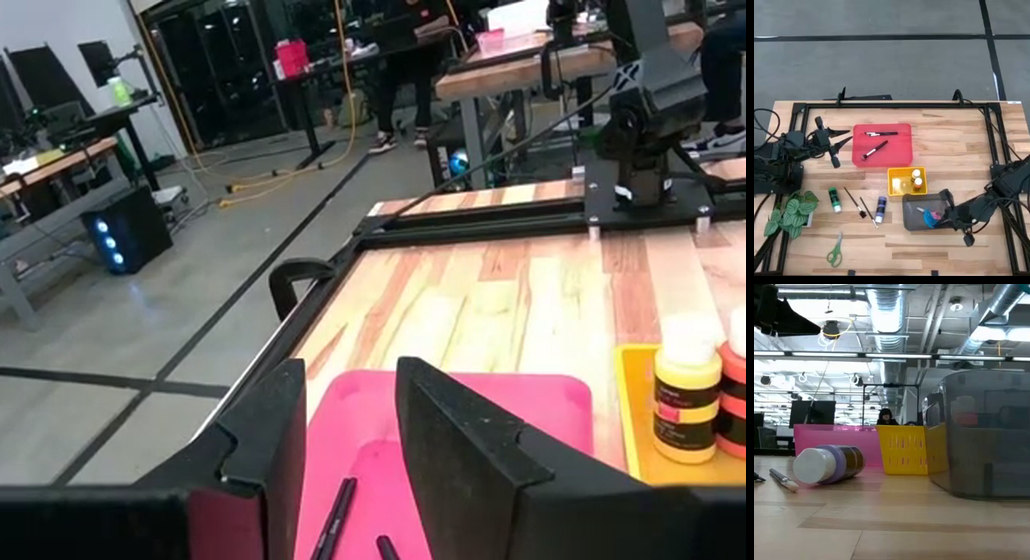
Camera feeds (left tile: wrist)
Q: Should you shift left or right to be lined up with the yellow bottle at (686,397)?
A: right
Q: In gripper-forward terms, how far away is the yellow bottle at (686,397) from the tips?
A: 17.6 cm
